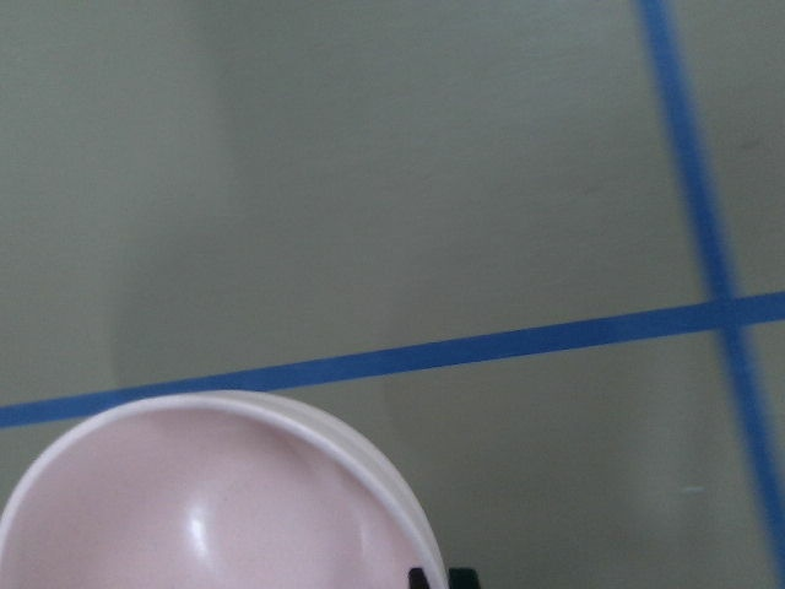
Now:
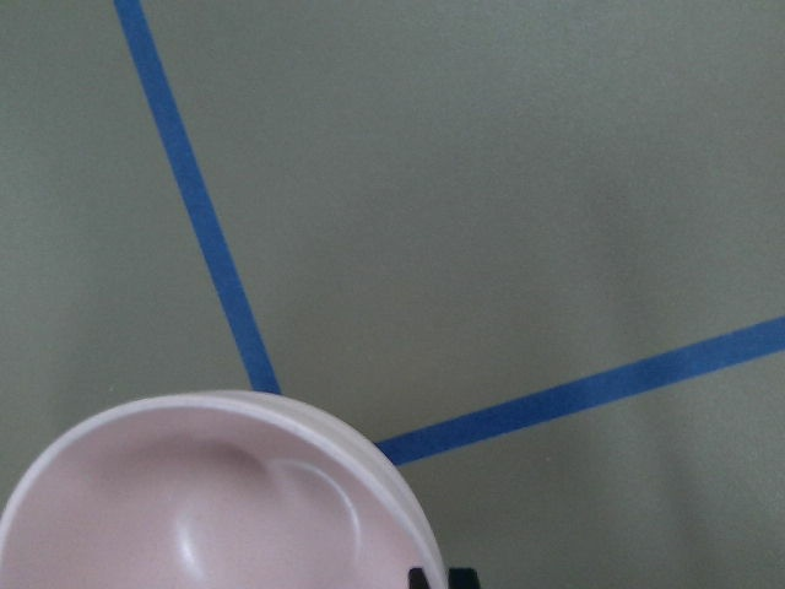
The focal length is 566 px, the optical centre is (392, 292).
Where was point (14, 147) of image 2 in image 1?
out of view
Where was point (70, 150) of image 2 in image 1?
out of view
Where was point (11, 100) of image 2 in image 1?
out of view
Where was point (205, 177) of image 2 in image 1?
out of view
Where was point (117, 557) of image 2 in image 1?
out of view
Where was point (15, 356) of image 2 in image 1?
out of view
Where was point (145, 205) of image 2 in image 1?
out of view
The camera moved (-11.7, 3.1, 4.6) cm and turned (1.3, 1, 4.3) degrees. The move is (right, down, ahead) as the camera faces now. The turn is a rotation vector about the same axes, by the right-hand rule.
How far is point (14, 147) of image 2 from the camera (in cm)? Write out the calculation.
Same point in image 1: out of view, so can't triangulate
Depth by eye ≈ 22.0 cm
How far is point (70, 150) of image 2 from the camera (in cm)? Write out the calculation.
Same point in image 1: out of view, so can't triangulate
Depth by eye ≈ 21.5 cm
